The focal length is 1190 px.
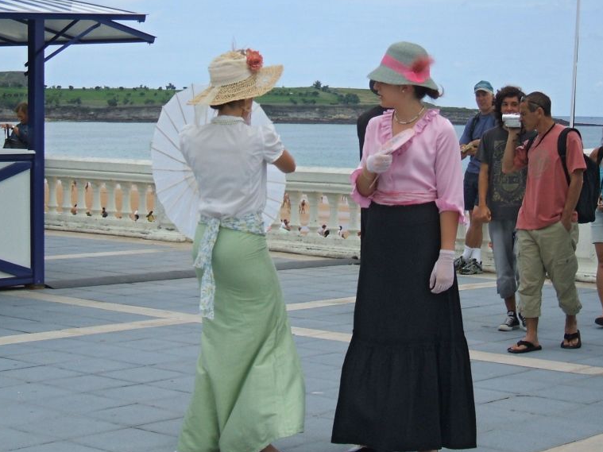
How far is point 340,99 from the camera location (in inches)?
1325

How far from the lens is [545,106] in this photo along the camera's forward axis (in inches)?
320

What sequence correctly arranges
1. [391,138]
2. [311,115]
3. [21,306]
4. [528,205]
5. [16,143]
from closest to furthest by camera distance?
[391,138]
[528,205]
[21,306]
[16,143]
[311,115]

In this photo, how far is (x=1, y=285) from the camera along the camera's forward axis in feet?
35.5

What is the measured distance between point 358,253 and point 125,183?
3.75 metres

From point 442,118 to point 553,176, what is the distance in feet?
9.70

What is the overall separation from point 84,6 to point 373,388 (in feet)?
22.1

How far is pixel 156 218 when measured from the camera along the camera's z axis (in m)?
15.6

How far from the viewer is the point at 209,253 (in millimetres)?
5437

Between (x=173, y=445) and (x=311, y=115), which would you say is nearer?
(x=173, y=445)

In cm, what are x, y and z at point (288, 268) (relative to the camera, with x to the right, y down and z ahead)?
(-14, 46, 1281)

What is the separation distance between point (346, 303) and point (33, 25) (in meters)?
3.89

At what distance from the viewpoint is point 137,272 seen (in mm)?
12253

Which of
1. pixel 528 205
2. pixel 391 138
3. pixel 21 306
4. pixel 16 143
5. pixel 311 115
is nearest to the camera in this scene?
pixel 391 138

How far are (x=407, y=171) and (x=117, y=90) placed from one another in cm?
2275

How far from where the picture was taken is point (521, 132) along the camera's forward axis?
8.61 metres

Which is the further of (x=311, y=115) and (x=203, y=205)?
(x=311, y=115)

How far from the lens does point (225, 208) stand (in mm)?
5426

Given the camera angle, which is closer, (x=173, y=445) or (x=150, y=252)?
(x=173, y=445)

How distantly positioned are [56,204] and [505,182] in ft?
30.5

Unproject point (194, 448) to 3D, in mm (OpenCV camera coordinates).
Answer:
(-490, 1017, 5480)

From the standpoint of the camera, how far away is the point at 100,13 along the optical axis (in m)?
10.7

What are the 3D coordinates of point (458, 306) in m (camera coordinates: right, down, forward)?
(0.72, 0.37, 5.48)
